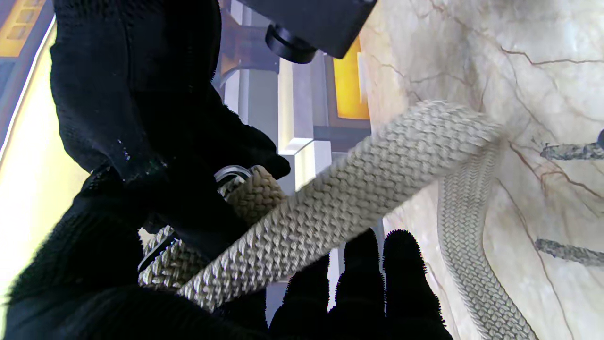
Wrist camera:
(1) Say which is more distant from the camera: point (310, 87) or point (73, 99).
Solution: The more distant is point (310, 87).
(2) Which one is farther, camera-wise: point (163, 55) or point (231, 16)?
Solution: It would be point (231, 16).
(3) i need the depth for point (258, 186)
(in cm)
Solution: It's roughly 12.4 centimetres from the lens.
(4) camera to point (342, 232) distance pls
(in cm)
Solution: Somewhere near 8.8 centimetres.
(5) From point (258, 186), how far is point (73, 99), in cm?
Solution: Approximately 7.4 centimetres.
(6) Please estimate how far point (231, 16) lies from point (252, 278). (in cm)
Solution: 60.4 centimetres or so.
